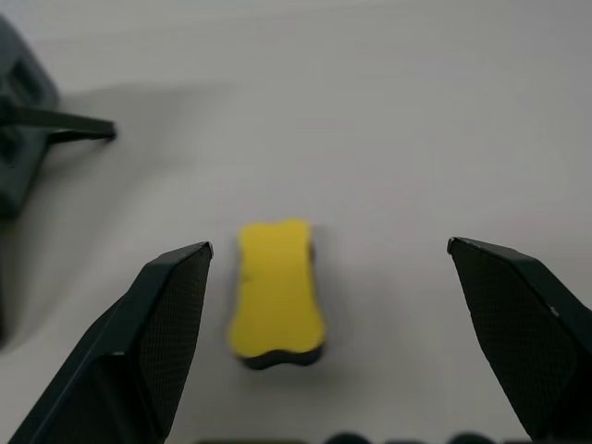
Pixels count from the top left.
Along the camera's viewing axis, the eraser is fourteen centimetres out.
Along its longest axis, the eraser measures six centimetres.
The real-world width of the eraser is close to three centimetres.
